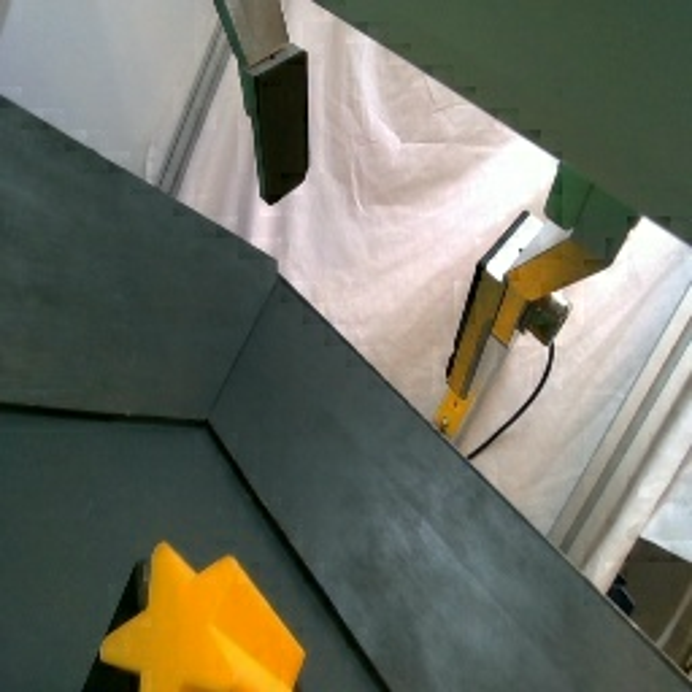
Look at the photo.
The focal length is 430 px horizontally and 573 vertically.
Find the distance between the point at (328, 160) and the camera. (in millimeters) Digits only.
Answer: 812
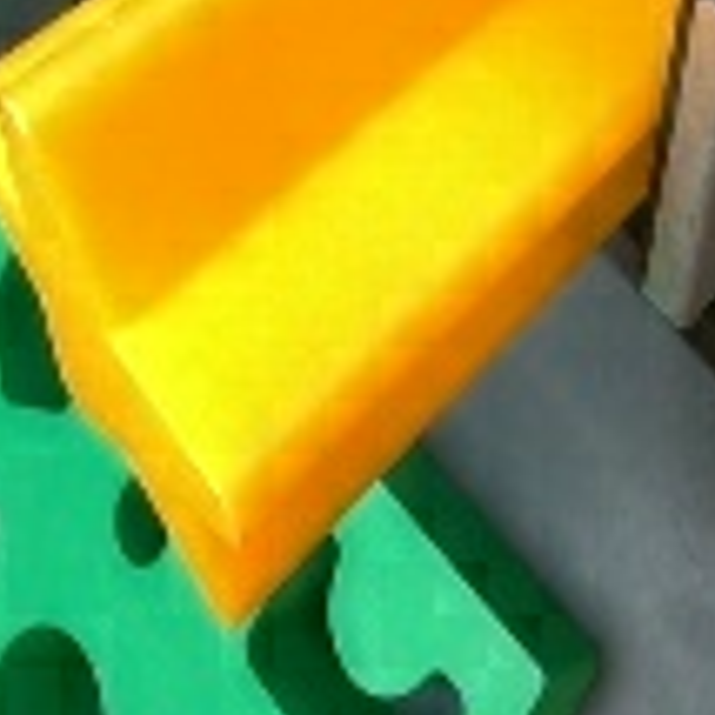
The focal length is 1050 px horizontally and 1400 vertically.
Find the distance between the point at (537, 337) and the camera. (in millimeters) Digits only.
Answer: 321
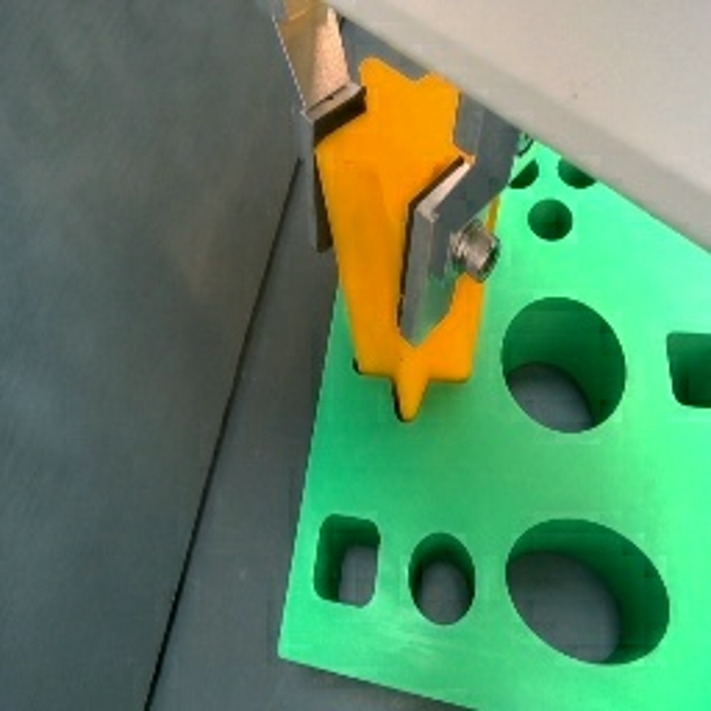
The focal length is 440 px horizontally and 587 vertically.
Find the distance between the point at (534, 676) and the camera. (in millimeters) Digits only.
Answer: 151
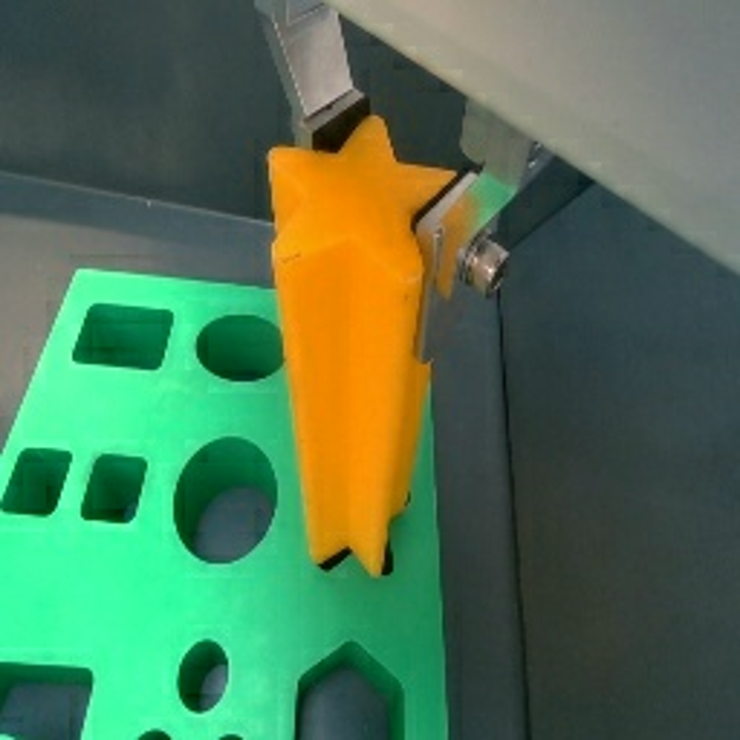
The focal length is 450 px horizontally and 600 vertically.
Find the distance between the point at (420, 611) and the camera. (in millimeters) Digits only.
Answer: 217
